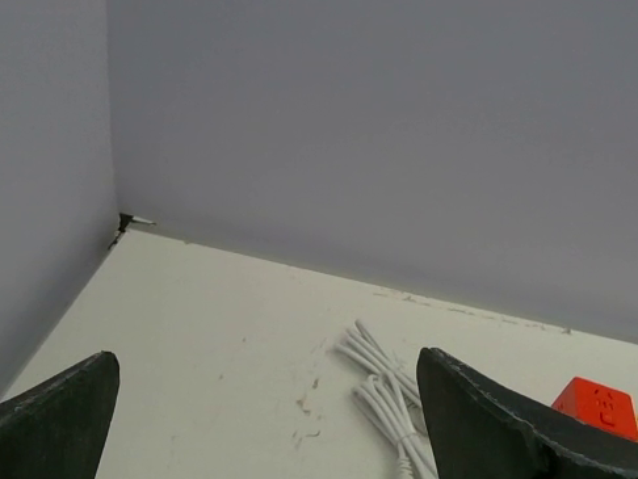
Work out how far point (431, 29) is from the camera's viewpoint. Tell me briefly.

Roughly 57.5 centimeters.

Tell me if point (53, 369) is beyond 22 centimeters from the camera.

yes

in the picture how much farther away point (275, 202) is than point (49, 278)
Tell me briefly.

by 12.1 centimeters

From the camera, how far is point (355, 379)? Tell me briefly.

Somewhere near 59.2 centimeters.

